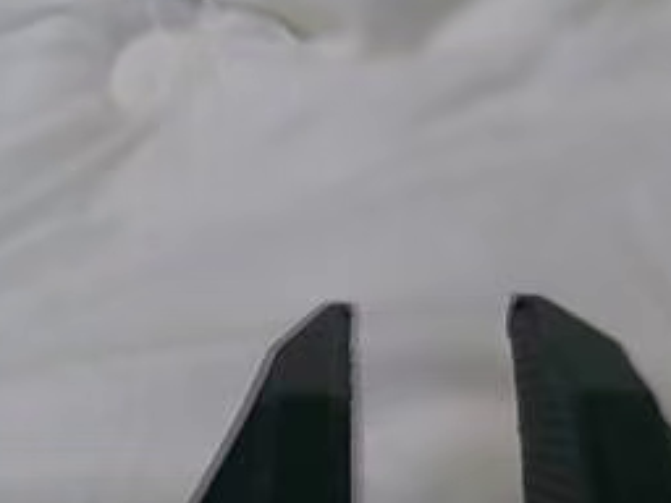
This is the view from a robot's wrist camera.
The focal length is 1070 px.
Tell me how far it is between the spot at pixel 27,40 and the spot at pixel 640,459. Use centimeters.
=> 30.5
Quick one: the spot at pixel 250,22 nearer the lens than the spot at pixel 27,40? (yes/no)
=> Yes
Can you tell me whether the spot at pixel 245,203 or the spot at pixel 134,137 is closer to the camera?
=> spot at pixel 245,203
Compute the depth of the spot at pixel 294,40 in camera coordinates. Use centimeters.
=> 28.8
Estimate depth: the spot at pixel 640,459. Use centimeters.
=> 8.3
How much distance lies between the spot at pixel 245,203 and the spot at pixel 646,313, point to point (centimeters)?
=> 11.5
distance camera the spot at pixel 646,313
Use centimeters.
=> 14.6
